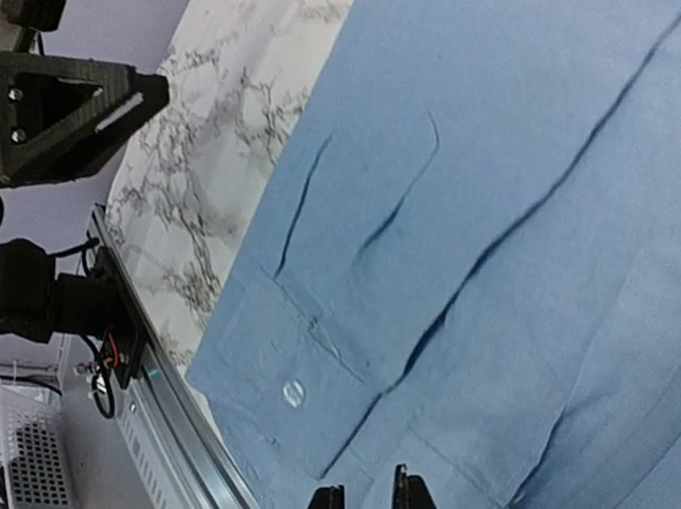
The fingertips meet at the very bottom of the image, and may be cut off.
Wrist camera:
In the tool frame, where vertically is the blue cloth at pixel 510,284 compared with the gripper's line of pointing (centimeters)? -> up by 1.2
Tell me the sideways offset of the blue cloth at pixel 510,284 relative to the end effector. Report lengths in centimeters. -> right by 5.7
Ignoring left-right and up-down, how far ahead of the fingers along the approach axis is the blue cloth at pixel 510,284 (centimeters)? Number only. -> 8.2
